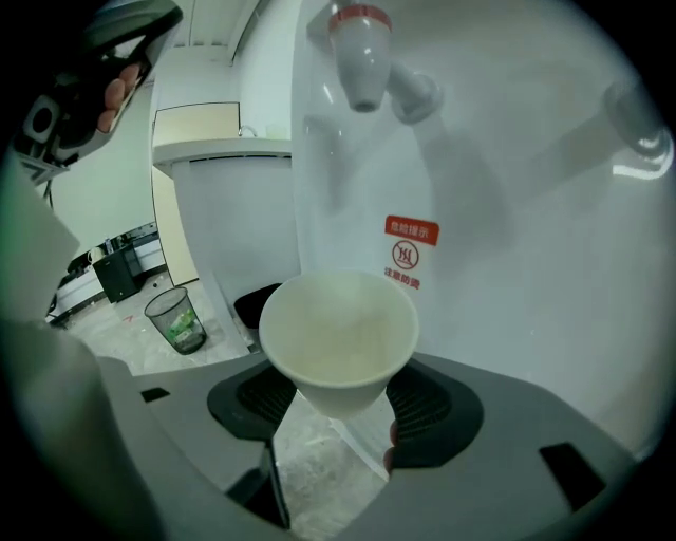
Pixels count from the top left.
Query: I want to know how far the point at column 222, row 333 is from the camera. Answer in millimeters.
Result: Around 805 millimeters.
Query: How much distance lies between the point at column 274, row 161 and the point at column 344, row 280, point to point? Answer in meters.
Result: Around 0.568 meters.
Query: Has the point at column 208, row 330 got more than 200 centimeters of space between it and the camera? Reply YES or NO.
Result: NO.
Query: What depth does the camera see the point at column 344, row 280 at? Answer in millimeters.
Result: Around 89 millimeters.
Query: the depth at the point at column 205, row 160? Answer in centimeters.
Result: Around 31.9 centimeters.
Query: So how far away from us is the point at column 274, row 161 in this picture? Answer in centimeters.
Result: Around 45.6 centimeters.
